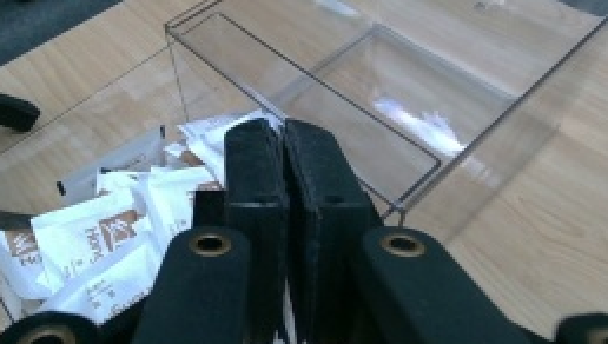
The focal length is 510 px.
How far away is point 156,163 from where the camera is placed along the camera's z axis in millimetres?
290

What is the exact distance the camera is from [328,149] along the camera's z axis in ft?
0.323

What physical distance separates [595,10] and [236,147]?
27.1 cm

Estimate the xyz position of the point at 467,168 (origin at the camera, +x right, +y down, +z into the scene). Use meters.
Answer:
(0.067, -0.002, 0.226)

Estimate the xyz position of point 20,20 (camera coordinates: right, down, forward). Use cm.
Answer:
(-79.1, -42.3, 130.1)

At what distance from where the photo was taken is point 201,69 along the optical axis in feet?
0.821

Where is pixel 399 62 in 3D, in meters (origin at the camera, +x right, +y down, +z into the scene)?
(0.070, -0.083, 0.393)

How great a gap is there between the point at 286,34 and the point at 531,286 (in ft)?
0.676

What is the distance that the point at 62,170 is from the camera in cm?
25.1

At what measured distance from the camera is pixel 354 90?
0.376 m

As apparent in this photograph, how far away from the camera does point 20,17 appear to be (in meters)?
1.310

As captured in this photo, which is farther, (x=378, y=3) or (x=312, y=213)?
(x=378, y=3)

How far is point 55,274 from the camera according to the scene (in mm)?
221

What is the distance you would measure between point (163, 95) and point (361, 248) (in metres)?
0.241

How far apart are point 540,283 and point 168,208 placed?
20.1 cm

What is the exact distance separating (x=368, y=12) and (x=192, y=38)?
192 millimetres

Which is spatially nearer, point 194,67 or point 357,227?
point 357,227

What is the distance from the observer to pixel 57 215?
23.3cm

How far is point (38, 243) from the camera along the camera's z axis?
0.225 metres

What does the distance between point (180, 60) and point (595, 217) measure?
0.251m

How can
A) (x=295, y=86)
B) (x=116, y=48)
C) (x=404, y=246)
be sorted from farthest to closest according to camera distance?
(x=116, y=48) → (x=295, y=86) → (x=404, y=246)

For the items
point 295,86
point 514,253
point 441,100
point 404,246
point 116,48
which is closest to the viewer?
point 404,246

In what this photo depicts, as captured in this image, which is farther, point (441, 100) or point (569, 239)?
point (441, 100)
